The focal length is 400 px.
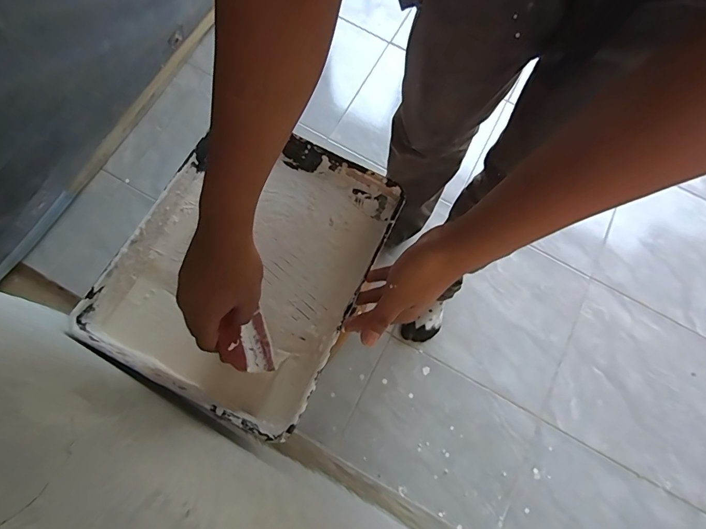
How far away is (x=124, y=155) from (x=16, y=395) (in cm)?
95.7

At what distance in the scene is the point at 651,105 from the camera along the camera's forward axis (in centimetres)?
29.3

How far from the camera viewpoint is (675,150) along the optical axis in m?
0.29

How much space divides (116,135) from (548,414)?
49.20 inches

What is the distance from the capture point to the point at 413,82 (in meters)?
0.61

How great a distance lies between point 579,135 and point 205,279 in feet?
1.08

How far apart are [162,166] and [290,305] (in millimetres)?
718

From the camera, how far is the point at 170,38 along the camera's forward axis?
0.95 m

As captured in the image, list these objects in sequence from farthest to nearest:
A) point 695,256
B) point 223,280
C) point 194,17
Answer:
point 695,256, point 194,17, point 223,280

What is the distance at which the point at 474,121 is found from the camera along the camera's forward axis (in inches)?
26.28

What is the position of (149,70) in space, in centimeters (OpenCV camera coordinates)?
(-50.5, -47.8, 93.4)

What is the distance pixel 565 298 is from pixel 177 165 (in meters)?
1.07

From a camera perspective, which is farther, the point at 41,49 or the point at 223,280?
the point at 41,49

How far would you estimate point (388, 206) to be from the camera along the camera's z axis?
21.63 inches

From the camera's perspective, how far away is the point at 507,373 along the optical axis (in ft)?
3.25

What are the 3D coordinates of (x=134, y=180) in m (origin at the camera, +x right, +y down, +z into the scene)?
(-0.564, -0.216, 0.969)

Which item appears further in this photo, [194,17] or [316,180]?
[194,17]

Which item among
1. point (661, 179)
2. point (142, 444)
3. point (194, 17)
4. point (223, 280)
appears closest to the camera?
point (142, 444)

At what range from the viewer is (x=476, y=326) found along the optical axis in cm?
104.4

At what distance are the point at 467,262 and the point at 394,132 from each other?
1.490 feet

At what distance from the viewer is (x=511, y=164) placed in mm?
647

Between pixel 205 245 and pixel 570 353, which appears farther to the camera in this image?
pixel 570 353

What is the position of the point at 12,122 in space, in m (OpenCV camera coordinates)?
(-0.577, -0.241, 0.616)
